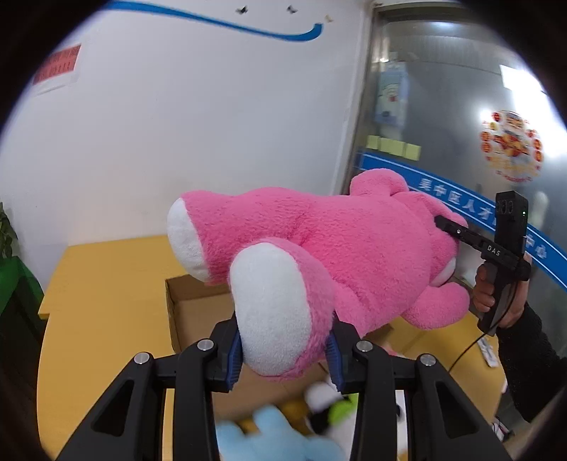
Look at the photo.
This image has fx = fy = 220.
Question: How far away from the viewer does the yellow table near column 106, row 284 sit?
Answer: Approx. 50.1 centimeters.

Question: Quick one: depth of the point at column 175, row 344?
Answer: Approx. 35.2 centimeters.

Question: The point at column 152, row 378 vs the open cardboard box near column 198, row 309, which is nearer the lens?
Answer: The point at column 152, row 378.

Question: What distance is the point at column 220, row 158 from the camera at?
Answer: Approx. 80.5 centimeters.

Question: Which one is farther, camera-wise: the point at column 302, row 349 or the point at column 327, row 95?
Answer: The point at column 327, row 95.

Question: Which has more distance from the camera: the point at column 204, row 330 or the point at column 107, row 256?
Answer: The point at column 107, row 256.

